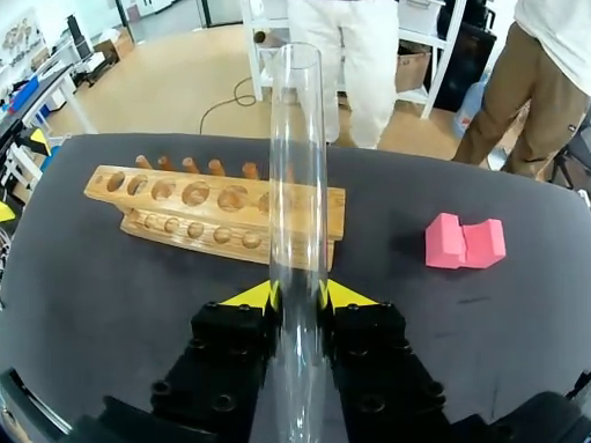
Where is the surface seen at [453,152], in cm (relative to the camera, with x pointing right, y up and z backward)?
(97.8, 40.6, -123.7)

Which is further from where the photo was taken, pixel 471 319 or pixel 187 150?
pixel 187 150

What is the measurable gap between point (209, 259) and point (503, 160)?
5.854 feet

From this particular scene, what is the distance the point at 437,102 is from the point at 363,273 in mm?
1727

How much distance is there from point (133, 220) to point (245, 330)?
233mm

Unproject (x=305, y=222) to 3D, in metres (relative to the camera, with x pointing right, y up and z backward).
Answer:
(0.004, 0.000, -0.097)

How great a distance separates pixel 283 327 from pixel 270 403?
0.14 meters

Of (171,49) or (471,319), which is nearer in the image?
(471,319)

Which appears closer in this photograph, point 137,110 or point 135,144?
point 135,144

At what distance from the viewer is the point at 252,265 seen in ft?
0.74

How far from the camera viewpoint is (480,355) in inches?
6.57

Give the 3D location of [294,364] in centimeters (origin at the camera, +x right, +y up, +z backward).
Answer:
(-0.1, -6.1, -9.0)

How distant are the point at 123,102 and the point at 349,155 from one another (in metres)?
2.44

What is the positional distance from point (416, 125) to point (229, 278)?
5.061 ft

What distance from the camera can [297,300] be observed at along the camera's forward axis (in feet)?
0.31

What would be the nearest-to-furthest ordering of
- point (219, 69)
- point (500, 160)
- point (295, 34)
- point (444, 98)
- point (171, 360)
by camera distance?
point (171, 360)
point (295, 34)
point (500, 160)
point (444, 98)
point (219, 69)

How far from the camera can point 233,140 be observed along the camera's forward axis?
30.2 cm

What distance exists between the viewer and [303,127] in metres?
0.10

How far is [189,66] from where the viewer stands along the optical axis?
185.7 cm

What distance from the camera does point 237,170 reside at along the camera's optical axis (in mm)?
279

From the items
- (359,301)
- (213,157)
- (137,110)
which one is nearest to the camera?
(359,301)

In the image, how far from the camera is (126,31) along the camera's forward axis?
215.8 cm

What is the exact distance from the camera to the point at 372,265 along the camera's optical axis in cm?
22.2
